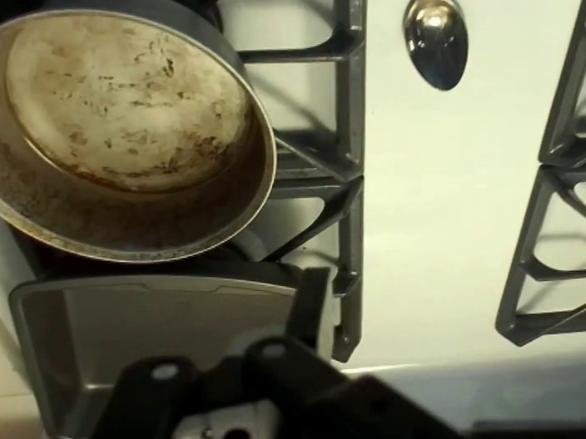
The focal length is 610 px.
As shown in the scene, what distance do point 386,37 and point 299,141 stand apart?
0.336ft

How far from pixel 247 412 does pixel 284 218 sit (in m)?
0.385

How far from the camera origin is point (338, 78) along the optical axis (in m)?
0.412

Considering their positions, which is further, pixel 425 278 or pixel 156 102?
pixel 425 278

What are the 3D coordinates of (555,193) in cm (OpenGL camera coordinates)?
(22.1, 2.2, -48.8)

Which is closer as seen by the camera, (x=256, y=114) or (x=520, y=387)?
(x=256, y=114)

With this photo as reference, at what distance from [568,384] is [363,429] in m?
0.684

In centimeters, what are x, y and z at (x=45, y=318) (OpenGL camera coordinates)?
(-17.9, -7.3, -48.1)

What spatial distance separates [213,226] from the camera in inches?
15.68

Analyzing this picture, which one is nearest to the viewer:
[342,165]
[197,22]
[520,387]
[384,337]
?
[197,22]

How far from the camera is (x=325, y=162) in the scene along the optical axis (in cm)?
44.8

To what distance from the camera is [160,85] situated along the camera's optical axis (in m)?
0.375

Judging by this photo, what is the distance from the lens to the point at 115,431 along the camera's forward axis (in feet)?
0.320

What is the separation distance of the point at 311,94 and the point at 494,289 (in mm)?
278

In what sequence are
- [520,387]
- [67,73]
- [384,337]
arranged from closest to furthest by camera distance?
[67,73], [384,337], [520,387]

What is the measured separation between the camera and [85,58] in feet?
1.191

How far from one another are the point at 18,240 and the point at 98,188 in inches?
4.27

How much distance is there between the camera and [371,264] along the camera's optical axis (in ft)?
1.767

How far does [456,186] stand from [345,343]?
0.696 ft

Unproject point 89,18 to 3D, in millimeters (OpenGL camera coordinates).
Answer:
(-108, 108, -347)

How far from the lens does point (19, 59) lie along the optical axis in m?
0.361

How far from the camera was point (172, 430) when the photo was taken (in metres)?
0.097

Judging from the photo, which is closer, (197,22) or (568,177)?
(197,22)
